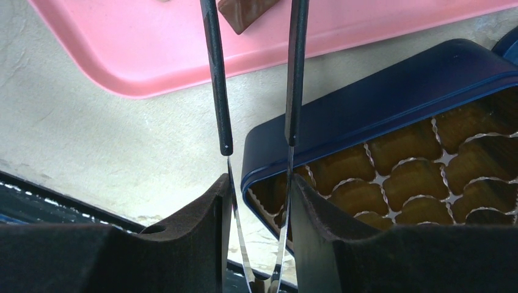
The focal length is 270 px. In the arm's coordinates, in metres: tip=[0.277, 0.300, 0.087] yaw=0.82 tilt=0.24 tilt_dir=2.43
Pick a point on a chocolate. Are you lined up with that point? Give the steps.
Chocolate: at (242, 11)
Going straight down, the gripper lands at: (263, 110)
Offset right in the picture ≈ -0.010 m
Offset up in the picture ≈ 0.075 m
Picture right, in the arm's axes = (cos(yaw), sin(yaw)) = (cos(0.82), sin(0.82)) = (0.682, 0.731)
Picture up, in the arm's axes = (-sin(yaw), cos(yaw)) = (-0.731, 0.682)
Move = offset right × picture right + offset up × picture up = -0.010 × (0.682, 0.731) + 0.075 × (-0.731, 0.682) = (-0.062, 0.044) m
New position = tip + move = (0.277, 0.300) + (-0.062, 0.044) = (0.215, 0.344) m
Length of the move = √((-0.062)² + 0.044²) = 0.076 m
Lined up (within 0.02 m)? 0.076 ≥ 0.02, so no
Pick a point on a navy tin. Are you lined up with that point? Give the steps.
Navy tin: at (455, 72)
Going straight down, the gripper lands at: (263, 110)
Offset right in the picture ≈ 0.111 m
Offset up in the picture ≈ 0.047 m
Picture right, in the arm's axes = (cos(yaw), sin(yaw)) = (cos(0.82), sin(0.82)) = (0.682, 0.731)
Picture up, in the arm's axes = (-sin(yaw), cos(yaw)) = (-0.731, 0.682)
Move = offset right × picture right + offset up × picture up = 0.111 × (0.682, 0.731) + 0.047 × (-0.731, 0.682) = (0.041, 0.113) m
New position = tip + move = (0.277, 0.300) + (0.041, 0.113) = (0.318, 0.413) m
Length of the move = √(0.041² + 0.113²) = 0.120 m
Lined up (within 0.02 m)? 0.120 ≥ 0.02, so no
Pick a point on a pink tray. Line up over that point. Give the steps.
Pink tray: at (134, 41)
Going straight down, the gripper lands at: (263, 110)
Offset right in the picture ≈ -0.083 m
Offset up in the picture ≈ 0.055 m
Picture right, in the arm's axes = (cos(yaw), sin(yaw)) = (cos(0.82), sin(0.82)) = (0.682, 0.731)
Picture up, in the arm's axes = (-sin(yaw), cos(yaw)) = (-0.731, 0.682)
Move = offset right × picture right + offset up × picture up = -0.083 × (0.682, 0.731) + 0.055 × (-0.731, 0.682) = (-0.097, -0.023) m
New position = tip + move = (0.277, 0.300) + (-0.097, -0.023) = (0.180, 0.277) m
Length of the move = √((-0.097)² + (-0.023)²) = 0.100 m
Already lined up (within 0.02 m)? 0.100 ≥ 0.02, so no
